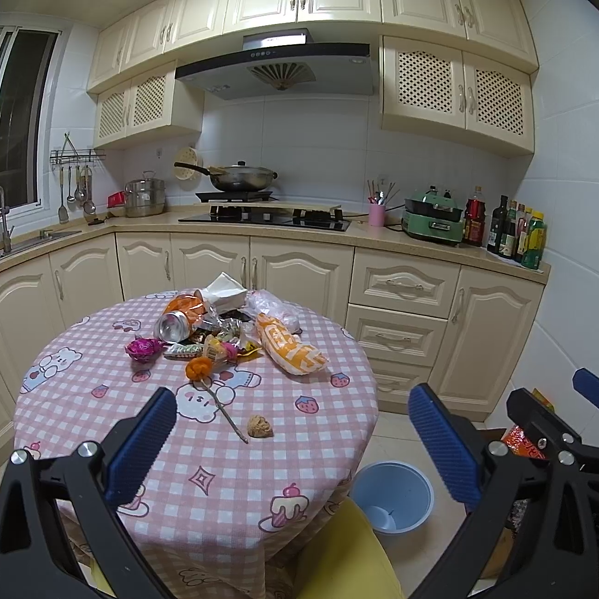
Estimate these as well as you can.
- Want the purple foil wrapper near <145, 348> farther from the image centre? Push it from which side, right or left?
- Right
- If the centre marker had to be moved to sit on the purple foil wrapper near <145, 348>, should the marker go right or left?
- Left
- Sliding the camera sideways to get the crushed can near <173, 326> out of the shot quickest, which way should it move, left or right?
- Right
